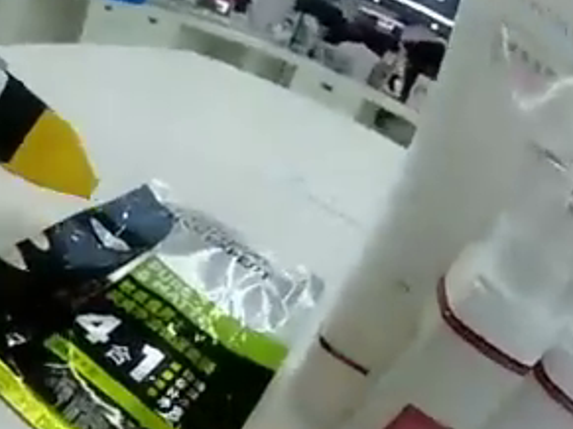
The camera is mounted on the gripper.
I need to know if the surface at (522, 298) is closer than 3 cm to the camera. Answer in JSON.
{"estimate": false}

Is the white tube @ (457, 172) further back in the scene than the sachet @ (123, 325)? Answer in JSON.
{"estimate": false}

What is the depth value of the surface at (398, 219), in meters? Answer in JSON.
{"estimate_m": 0.116}

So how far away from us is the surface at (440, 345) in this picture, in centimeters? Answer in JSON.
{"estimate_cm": 8.3}

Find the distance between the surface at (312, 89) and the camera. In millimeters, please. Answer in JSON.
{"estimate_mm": 2214}

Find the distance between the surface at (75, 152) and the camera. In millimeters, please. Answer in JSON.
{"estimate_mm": 140}

